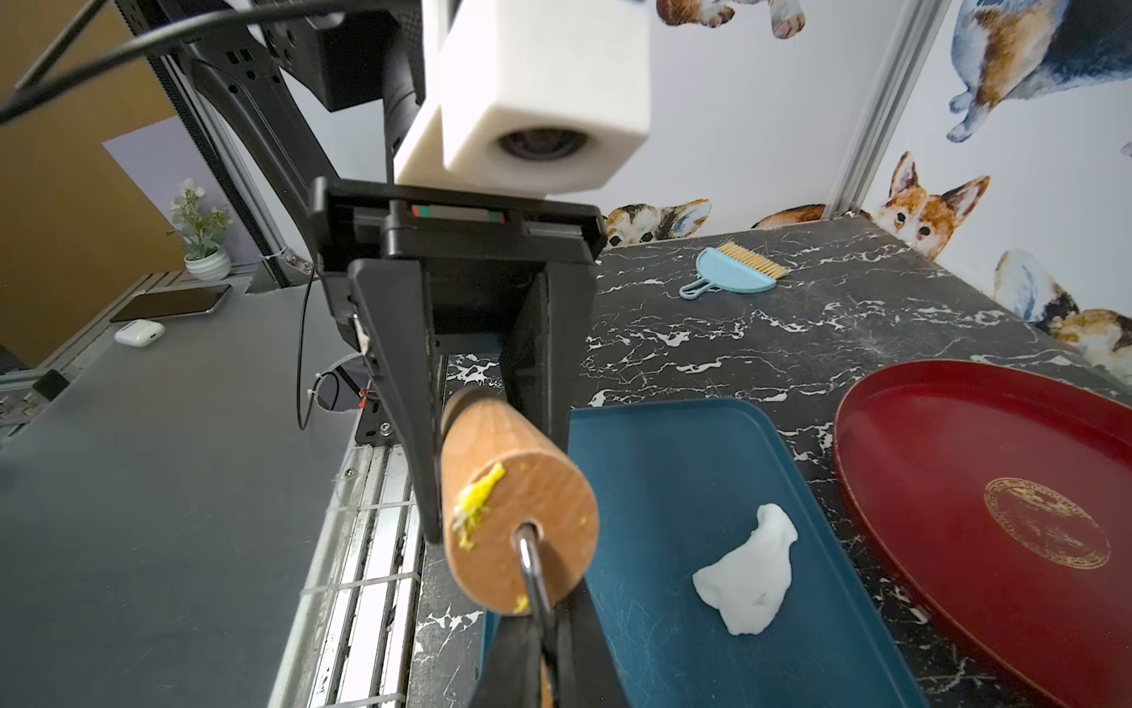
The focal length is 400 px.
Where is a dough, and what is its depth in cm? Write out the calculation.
Position in the image: (744, 583)
Edges: (719, 611), (796, 532)
Size in pixels = sqrt((796 - 719)^2 + (611 - 532)^2) = 110 px
Physical size: about 8.5 cm
Distance from the camera = focal length * physical size / size in pixels = 400 * 8.5 / 110 = 30.9 cm
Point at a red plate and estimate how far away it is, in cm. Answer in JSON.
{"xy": [984, 458], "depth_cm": 35.8}
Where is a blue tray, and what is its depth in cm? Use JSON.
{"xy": [681, 465], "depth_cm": 37.5}
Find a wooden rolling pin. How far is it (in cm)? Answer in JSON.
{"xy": [513, 480], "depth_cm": 7.7}
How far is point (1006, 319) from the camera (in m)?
0.48
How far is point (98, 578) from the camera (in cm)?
34.2
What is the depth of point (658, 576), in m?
0.30
